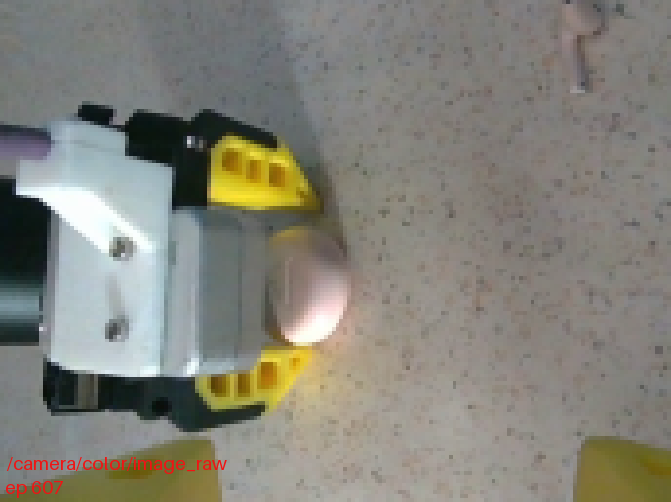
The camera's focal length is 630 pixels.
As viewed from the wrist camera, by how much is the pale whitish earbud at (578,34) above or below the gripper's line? up by 1.7 inches
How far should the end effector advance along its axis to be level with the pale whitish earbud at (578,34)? 5.4 inches
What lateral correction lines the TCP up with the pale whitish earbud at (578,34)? right by 2.3 inches
